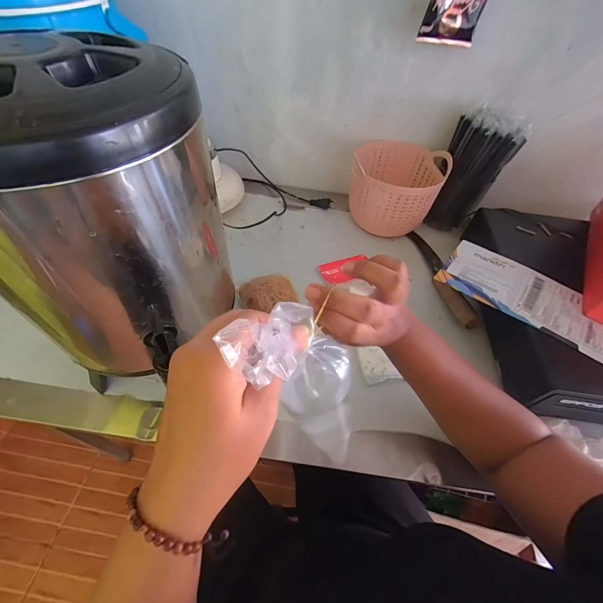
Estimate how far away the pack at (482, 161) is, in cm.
57.4
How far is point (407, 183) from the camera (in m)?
0.545
